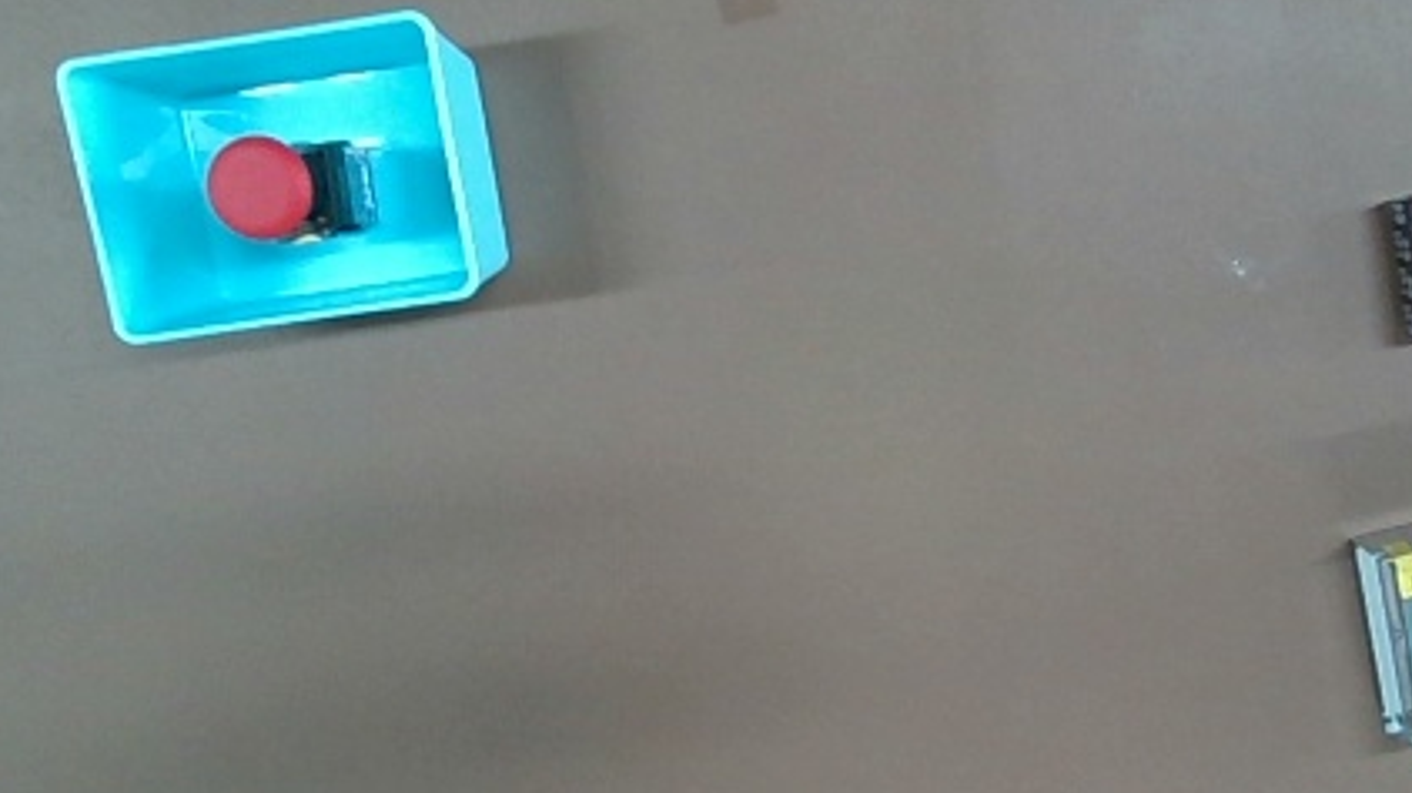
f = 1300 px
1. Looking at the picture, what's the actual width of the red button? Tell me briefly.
The width of the red button is 3.9 cm.
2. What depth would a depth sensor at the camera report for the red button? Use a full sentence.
The camera's distance to the red button comes out to 48.3 cm.
